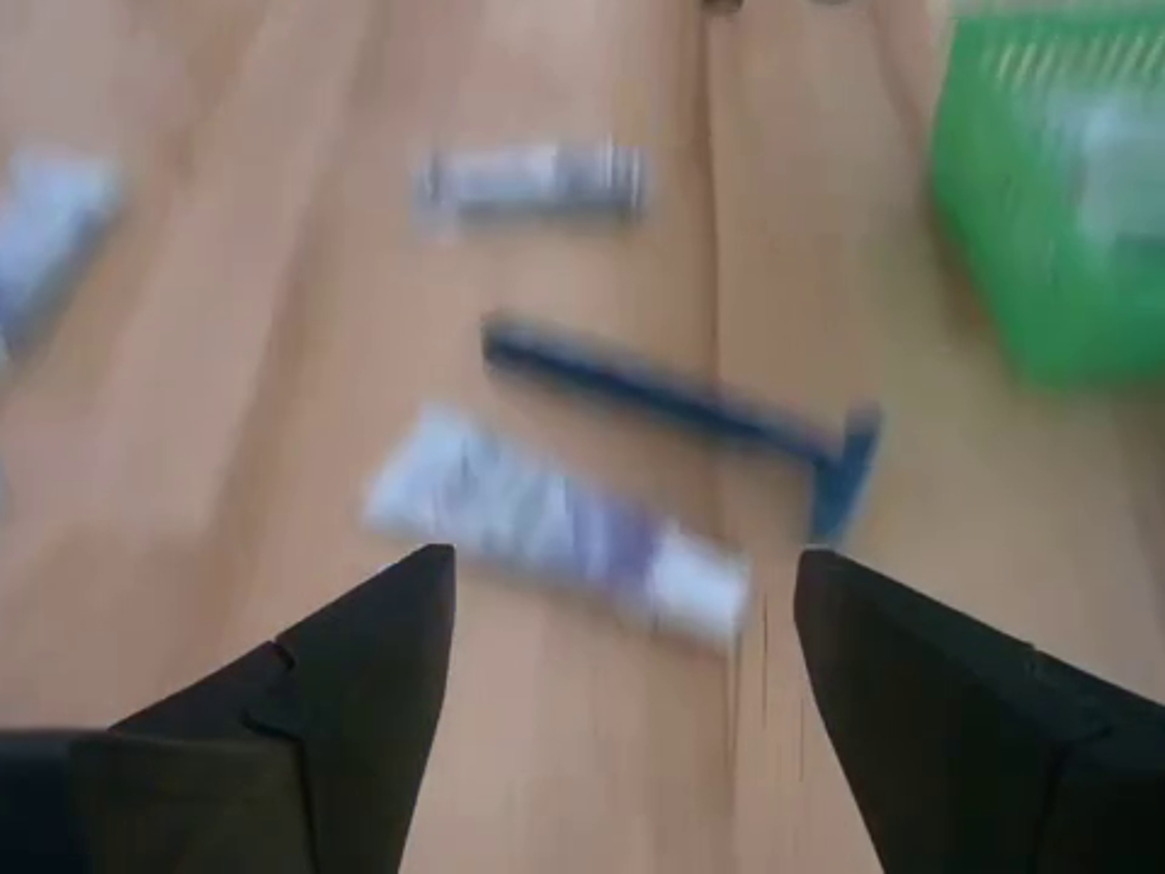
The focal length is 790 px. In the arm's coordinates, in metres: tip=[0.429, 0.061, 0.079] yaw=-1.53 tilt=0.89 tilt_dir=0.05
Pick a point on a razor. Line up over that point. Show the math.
Razor: pixel (683, 406)
Spot straight below the gripper: (615, 712)
Gap right in the image ≈ 0.020 m
Gap up in the image ≈ 0.076 m
Image right, in the arm's axes = (cos(yaw), sin(yaw)) = (cos(-1.53), sin(-1.53)) = (0.041, -0.999)
Image up, in the arm's axes = (-sin(yaw), cos(yaw)) = (0.999, 0.041)
Move = gap right * image right + gap up * image up = 0.020 * (0.041, -0.999) + 0.076 * (0.999, 0.041) = (0.077, -0.017) m
Goal = tip + move = (0.429, 0.061) + (0.077, -0.017) = (0.506, 0.044) m
Length of the move = sqrt(0.077^2 + (-0.017)^2) = 0.079 m
Already lined up (within 0.02 m)? 0.079 >= 0.02, so no
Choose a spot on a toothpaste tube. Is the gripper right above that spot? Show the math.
Toothpaste tube: pixel (552, 525)
Spot straight below the gripper: (615, 712)
Gap right in the image ≈ -0.014 m
Gap up in the image ≈ 0.041 m
Image right, in the arm's axes = (cos(yaw), sin(yaw)) = (cos(-1.53), sin(-1.53)) = (0.041, -0.999)
Image up, in the arm's axes = (-sin(yaw), cos(yaw)) = (0.999, 0.041)
Move = gap right * image right + gap up * image up = -0.014 * (0.041, -0.999) + 0.041 * (0.999, 0.041) = (0.040, 0.016) m
Goal = tip + move = (0.429, 0.061) + (0.040, 0.016) = (0.469, 0.077) m
Length of the move = sqrt(0.040^2 + 0.016^2) = 0.043 m
Lined up (within 0.02 m)? 0.043 >= 0.02, so no
